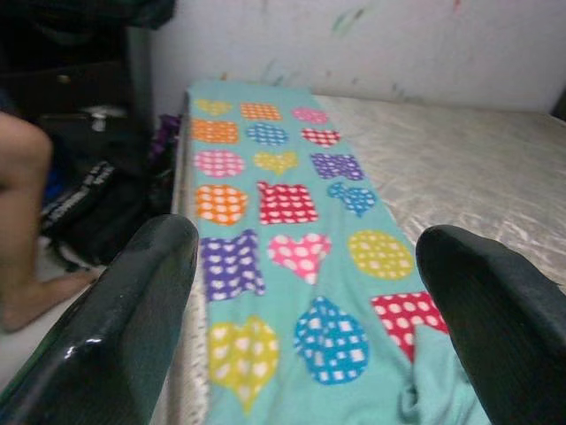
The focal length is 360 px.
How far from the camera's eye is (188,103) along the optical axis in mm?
1178

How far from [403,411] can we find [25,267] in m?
0.87

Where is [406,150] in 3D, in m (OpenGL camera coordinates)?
(0.395, 0.191, -1.166)

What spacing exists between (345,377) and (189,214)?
423mm

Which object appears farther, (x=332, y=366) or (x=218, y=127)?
(x=218, y=127)

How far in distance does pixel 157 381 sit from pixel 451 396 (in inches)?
18.93

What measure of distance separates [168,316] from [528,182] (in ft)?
4.29

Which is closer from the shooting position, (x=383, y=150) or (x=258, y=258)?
(x=258, y=258)

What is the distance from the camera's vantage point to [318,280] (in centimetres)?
63.2

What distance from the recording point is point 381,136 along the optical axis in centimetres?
123.0

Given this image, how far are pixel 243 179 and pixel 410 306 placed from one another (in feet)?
1.52

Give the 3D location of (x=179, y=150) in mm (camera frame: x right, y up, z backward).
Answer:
(-308, 174, -1044)

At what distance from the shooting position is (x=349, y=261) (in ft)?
2.25

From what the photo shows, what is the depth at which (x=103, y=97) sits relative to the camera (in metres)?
1.00

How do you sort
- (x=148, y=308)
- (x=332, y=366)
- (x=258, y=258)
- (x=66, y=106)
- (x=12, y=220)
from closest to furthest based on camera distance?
(x=148, y=308)
(x=332, y=366)
(x=258, y=258)
(x=12, y=220)
(x=66, y=106)

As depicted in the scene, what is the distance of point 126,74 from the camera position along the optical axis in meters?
0.97

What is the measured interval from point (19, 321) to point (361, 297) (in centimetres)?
84.5

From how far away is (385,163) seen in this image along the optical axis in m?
1.07

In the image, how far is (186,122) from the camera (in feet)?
3.63

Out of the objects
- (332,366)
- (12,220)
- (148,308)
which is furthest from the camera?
(12,220)

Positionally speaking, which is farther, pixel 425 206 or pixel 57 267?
pixel 57 267

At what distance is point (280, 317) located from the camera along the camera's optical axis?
0.55 meters

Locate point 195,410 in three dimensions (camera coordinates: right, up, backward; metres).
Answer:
(-0.108, -0.243, -0.432)
